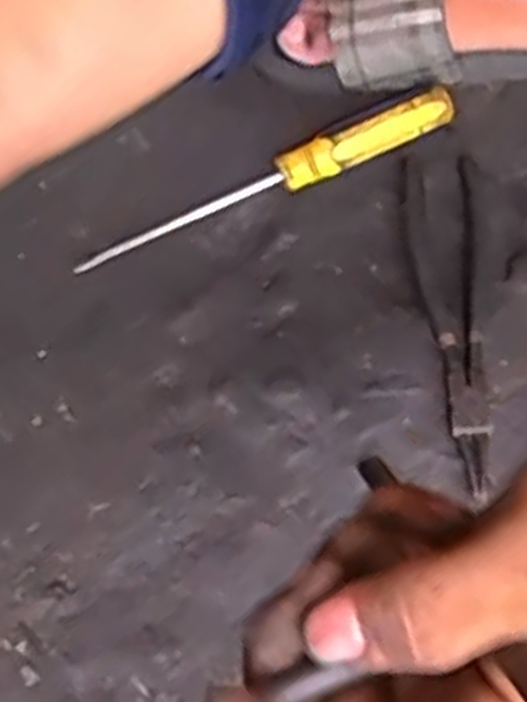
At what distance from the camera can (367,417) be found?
587 mm

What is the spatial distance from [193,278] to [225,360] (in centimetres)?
5.7

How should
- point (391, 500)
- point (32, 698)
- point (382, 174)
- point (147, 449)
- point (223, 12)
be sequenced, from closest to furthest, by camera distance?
point (391, 500) < point (223, 12) < point (32, 698) < point (147, 449) < point (382, 174)

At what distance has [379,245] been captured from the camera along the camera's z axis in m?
0.630

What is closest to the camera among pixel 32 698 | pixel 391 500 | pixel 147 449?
pixel 391 500

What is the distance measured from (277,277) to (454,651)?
17.33 inches

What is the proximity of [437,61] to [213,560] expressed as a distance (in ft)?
1.126

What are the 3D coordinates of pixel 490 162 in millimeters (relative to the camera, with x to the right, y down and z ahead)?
(146, -120, 649)

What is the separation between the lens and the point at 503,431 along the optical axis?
22.59 inches

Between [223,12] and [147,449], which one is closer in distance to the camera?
[223,12]

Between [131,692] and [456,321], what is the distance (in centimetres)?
28.6

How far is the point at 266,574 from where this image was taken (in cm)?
55.5

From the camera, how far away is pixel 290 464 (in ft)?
1.900

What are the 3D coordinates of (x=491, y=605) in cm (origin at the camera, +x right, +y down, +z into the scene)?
(4.8, 5.3, 20.1)

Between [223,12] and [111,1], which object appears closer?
[111,1]

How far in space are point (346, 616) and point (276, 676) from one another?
0.025 meters

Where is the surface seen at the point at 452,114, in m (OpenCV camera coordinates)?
(0.121, -0.150, 0.652)

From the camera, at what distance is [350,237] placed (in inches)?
24.93

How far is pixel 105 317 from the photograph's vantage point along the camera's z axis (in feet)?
2.048

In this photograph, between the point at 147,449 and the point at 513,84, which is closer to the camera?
the point at 147,449

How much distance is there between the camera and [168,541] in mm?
566

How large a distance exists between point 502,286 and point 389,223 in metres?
0.083

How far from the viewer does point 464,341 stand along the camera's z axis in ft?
1.937
